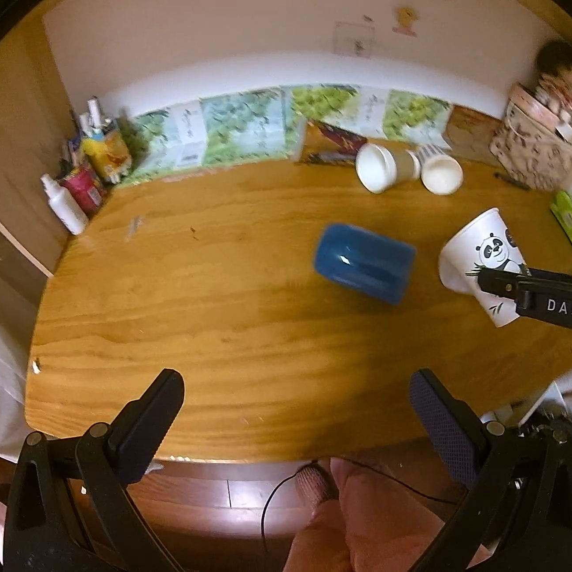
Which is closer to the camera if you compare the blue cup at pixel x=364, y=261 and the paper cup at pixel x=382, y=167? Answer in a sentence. Between the blue cup at pixel x=364, y=261 and the paper cup at pixel x=382, y=167, the one more in the foreground is the blue cup.
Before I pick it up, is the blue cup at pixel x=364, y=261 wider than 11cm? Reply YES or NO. NO.
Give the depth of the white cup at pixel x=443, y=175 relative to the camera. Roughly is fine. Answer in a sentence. From the lens, the white cup at pixel x=443, y=175 is about 36cm away.
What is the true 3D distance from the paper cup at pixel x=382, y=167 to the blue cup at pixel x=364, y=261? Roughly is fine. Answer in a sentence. distance from the paper cup at pixel x=382, y=167 to the blue cup at pixel x=364, y=261 is roughly 18cm
